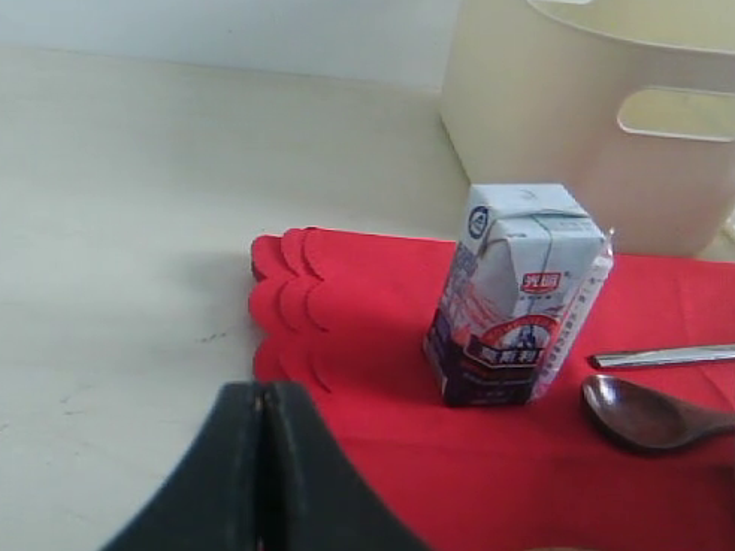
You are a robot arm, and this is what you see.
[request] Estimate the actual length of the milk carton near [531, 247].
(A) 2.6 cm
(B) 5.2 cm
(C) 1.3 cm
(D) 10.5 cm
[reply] (D)
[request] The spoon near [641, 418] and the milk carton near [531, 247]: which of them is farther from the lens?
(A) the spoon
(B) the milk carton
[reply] (A)
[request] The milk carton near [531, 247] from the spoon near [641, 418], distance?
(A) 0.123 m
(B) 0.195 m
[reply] (A)
